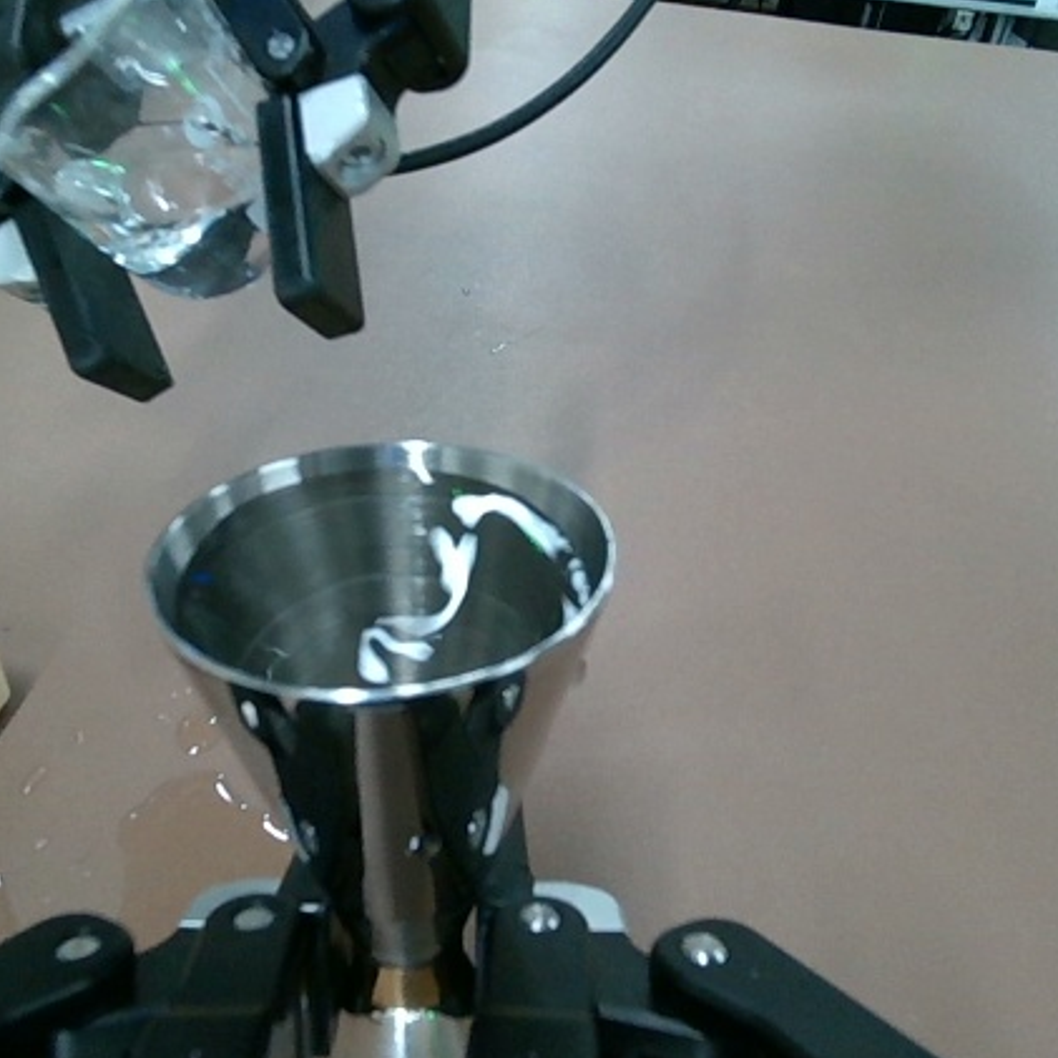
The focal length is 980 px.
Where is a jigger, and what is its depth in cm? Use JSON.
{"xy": [380, 609], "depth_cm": 12.0}
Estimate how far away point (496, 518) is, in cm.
11.6
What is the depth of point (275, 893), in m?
0.12
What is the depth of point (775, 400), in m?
0.41
